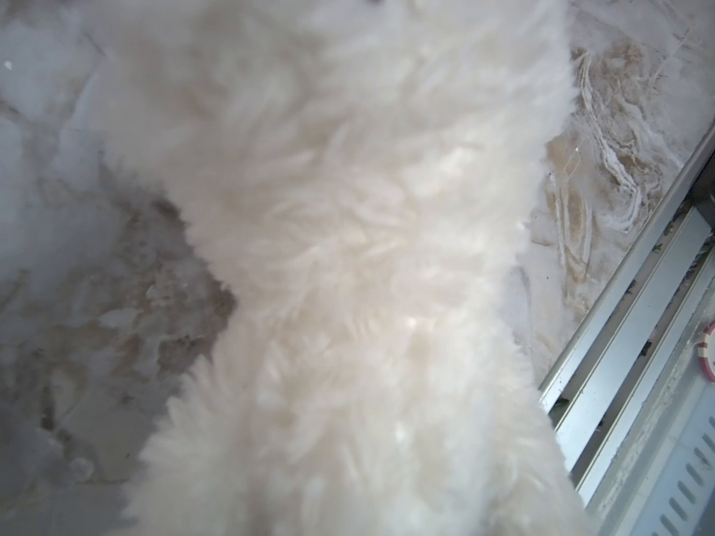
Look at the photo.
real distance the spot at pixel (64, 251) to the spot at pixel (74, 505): 9 cm
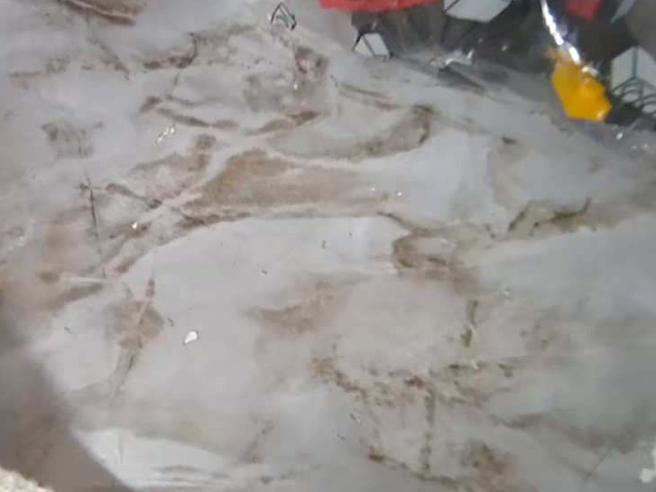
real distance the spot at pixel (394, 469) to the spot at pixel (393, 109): 9 cm
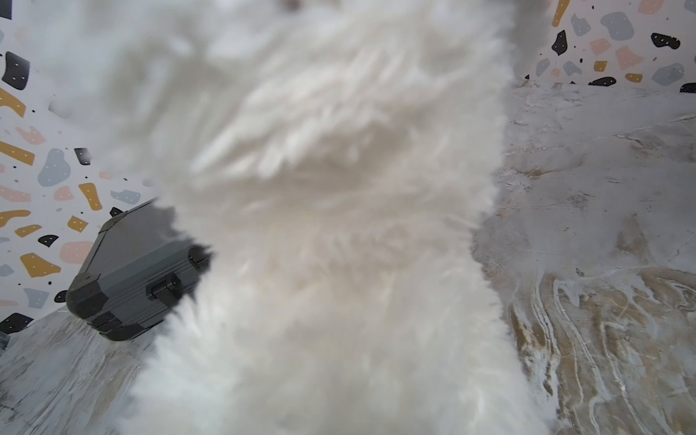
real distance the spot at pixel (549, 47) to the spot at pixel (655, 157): 40 cm
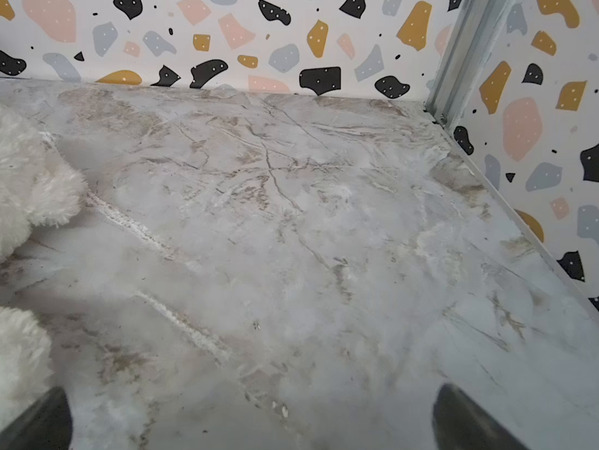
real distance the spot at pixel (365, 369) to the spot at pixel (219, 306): 9 cm
